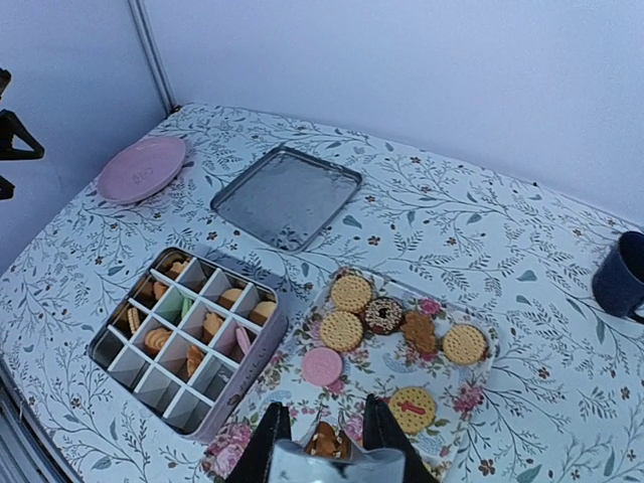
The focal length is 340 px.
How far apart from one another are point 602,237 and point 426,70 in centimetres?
39.2

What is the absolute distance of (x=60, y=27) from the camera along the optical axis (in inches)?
18.51

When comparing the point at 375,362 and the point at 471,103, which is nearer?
the point at 375,362

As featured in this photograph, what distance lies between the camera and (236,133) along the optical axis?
2.193ft

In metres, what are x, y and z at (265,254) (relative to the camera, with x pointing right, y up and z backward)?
(-0.079, -0.020, -0.460)

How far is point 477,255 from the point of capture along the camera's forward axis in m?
0.428

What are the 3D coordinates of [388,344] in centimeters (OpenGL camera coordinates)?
(7.2, -11.6, -36.0)

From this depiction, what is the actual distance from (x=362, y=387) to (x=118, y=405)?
29.2 cm

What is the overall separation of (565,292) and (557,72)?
12.25 inches

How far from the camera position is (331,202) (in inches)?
20.07

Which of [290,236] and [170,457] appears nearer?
[170,457]

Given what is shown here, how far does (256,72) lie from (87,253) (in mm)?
478

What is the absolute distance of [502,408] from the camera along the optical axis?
0.981 ft

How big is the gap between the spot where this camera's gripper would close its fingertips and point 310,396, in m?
0.261

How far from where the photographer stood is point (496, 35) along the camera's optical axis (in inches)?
15.23

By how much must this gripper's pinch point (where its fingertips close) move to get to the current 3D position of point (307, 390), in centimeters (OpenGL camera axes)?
(-1.8, -10.6, -24.0)

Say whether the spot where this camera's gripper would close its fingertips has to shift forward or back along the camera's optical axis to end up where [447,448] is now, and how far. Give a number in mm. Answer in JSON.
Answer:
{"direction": "forward", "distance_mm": 185}

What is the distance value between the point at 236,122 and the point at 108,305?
0.463 meters

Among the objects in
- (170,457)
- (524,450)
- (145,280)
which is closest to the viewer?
(524,450)

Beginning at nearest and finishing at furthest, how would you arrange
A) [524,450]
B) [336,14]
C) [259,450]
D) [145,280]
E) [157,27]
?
[259,450] < [524,450] < [145,280] < [336,14] < [157,27]

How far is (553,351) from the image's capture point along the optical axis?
0.328 m

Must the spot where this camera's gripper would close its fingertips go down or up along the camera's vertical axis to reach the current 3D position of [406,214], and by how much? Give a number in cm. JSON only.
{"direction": "up", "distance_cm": 8.8}

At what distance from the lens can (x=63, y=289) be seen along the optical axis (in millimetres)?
446

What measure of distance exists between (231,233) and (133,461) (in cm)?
33.6

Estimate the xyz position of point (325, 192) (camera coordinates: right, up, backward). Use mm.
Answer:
(3, 72, -525)

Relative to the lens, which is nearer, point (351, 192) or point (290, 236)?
point (290, 236)

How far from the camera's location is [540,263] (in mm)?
409
